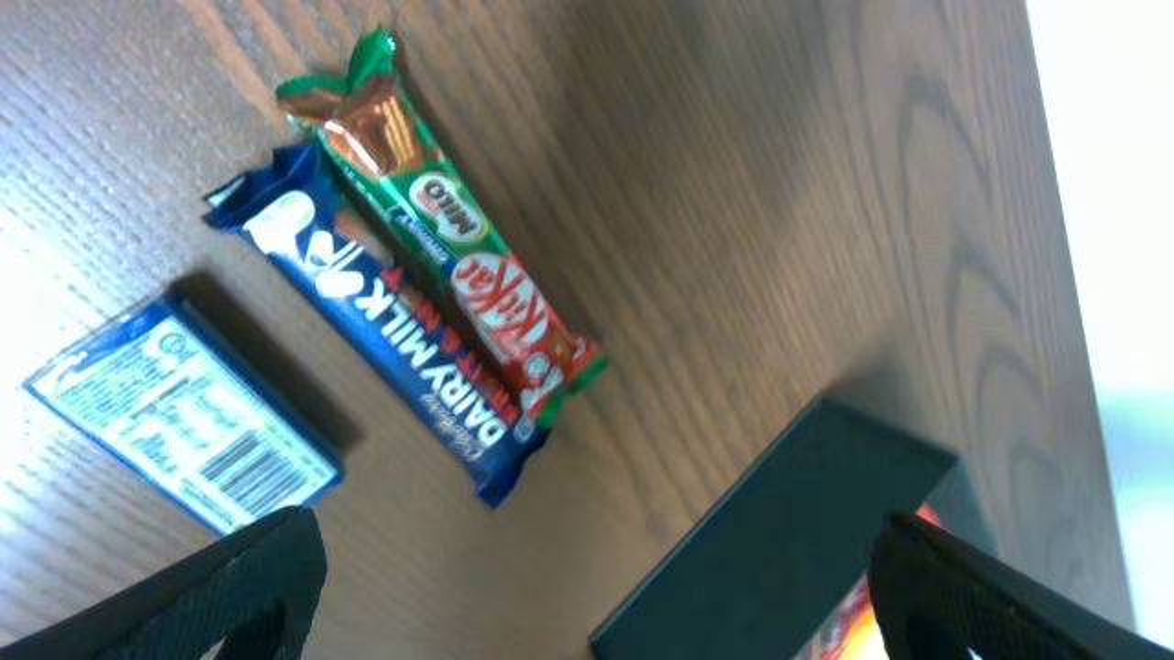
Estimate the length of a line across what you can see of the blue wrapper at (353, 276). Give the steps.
Real span ≈ 13.2 cm
Endpoints: (249, 171), (528, 452)
Span in the image = √((528 − 249)² + (452 − 171)²) = 396 px
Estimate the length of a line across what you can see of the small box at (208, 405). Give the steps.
Real span ≈ 4.0 cm
Endpoints: (140, 472), (248, 367)
Span in the image = √((248 − 140)² + (472 − 367)²) = 151 px
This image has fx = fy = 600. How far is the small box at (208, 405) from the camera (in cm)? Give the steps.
Depth = focal length × real span ÷ span in the image = 600 × 4.0 ÷ 151 = 15.9 cm
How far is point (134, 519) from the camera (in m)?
0.187
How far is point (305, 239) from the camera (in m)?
0.175
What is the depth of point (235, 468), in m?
0.176
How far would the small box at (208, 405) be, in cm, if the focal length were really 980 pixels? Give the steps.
Depth = focal length × real span ÷ span in the image = 980 × 4.0 ÷ 151 = 26.0 cm
